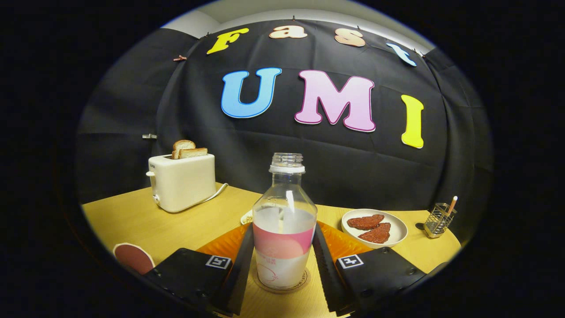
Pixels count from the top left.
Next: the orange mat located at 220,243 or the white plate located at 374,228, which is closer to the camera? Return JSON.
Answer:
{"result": "orange mat"}
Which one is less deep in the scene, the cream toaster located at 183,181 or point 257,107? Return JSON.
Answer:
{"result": "cream toaster located at 183,181"}
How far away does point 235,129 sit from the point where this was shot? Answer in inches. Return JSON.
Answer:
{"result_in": 24.3}
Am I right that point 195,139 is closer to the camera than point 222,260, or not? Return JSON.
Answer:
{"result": false}
